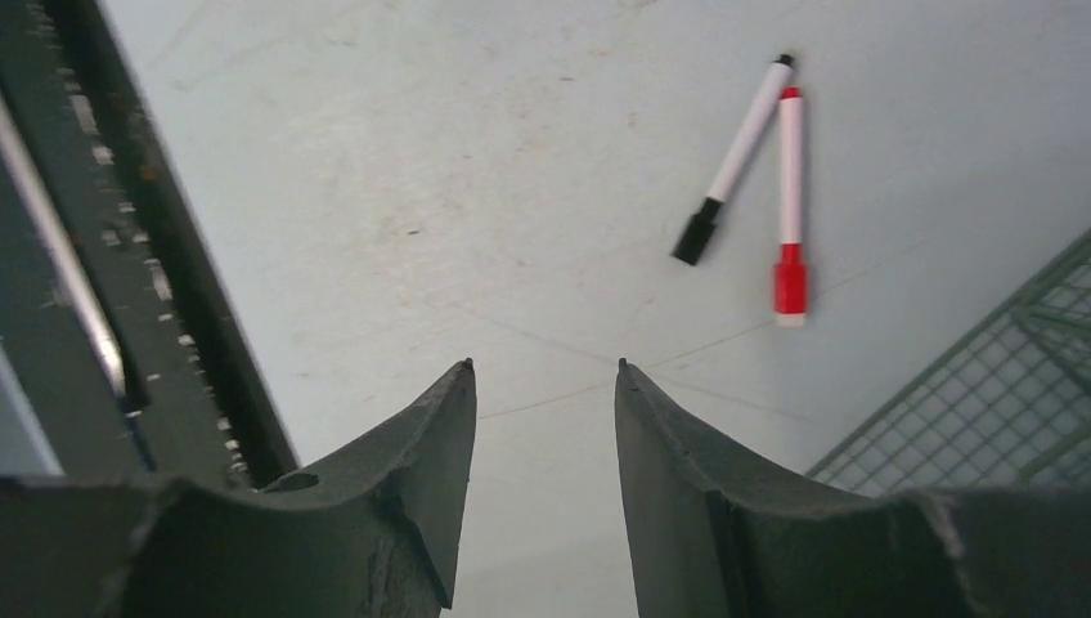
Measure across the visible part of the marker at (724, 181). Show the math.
Actual span: about 10.3 cm
Edges: (683, 261), (790, 57)
Span in the image = sqrt((790 - 683)^2 + (261 - 57)^2) = 230 px
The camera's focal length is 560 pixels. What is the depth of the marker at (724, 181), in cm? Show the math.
Distance = focal length * actual span / span in the image = 560 * 10.3 / 230 = 25.1 cm
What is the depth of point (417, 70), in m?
0.28
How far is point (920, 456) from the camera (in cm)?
27.9
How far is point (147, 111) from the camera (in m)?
0.30
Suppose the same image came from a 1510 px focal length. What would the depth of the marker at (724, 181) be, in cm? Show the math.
Distance = focal length * actual span / span in the image = 1510 * 10.3 / 230 = 67.6 cm
